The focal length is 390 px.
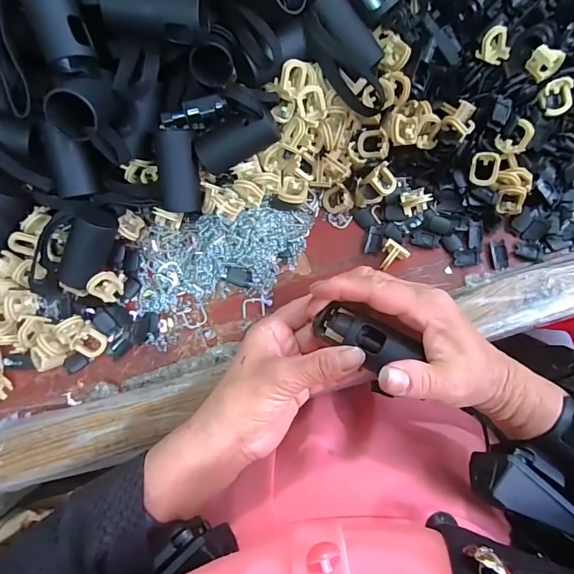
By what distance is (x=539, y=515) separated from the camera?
0.231 metres

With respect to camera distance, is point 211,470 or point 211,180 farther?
point 211,180

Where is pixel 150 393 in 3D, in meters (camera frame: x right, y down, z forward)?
(-0.107, 0.085, 0.314)

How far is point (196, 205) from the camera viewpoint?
0.320m

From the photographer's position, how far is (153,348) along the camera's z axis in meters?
0.333

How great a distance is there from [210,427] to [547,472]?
21.1cm

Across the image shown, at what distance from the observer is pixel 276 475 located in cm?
27.9

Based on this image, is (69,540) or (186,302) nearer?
(69,540)

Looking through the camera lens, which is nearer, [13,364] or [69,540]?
[69,540]

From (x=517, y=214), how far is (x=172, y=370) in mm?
319

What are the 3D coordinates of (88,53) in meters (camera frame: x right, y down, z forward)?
(-0.128, -0.152, 0.262)

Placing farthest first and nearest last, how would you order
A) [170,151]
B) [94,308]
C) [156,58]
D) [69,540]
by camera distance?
[94,308]
[170,151]
[156,58]
[69,540]

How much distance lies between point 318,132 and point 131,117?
145mm

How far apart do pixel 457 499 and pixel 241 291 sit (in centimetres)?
22.6

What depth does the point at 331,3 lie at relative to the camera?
0.282m

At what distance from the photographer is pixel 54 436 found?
0.311 metres

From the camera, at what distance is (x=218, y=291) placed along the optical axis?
13.16 inches

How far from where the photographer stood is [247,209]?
0.323 meters

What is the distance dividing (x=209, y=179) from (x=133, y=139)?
6.4 cm

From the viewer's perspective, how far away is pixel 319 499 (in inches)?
10.03

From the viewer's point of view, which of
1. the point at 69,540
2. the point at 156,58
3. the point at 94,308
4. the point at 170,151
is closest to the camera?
the point at 69,540

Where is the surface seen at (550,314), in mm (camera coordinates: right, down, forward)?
(211, 22, 296)

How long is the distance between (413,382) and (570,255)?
0.739 ft
